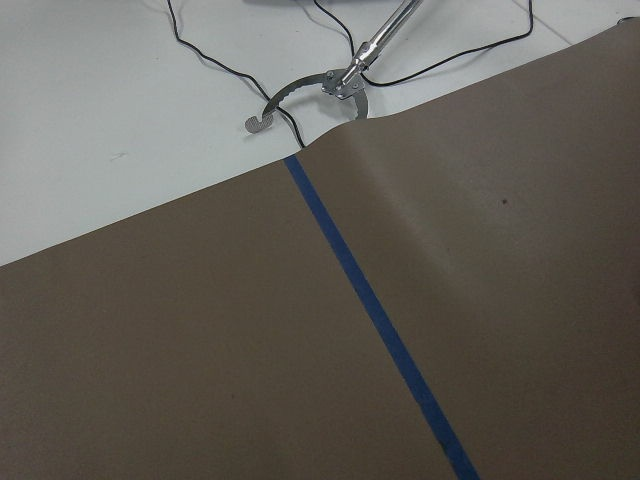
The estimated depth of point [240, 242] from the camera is 33 cm.
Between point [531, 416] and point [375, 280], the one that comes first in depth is point [531, 416].
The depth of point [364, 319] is 29 cm.
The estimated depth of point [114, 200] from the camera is 51 cm.
